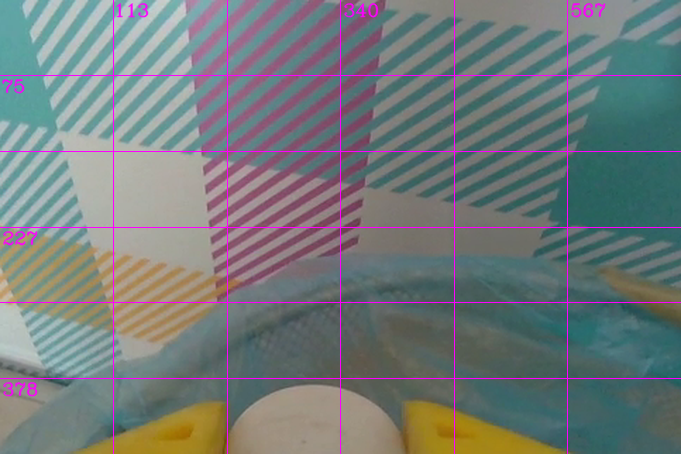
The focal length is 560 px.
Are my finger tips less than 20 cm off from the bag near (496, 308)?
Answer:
Yes.
